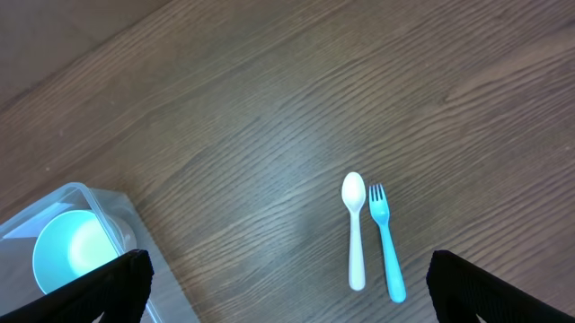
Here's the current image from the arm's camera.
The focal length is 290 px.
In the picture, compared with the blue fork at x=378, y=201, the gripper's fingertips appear lower.
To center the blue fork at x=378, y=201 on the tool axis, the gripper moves 12.7 cm to the right and 14.7 cm down.
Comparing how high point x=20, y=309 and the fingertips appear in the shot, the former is lower.
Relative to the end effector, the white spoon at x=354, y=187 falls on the right.
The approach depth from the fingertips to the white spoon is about 28.1 cm.
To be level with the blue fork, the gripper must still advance 27.1 cm.
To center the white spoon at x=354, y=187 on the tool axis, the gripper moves 9.4 cm to the right and 13.2 cm down.
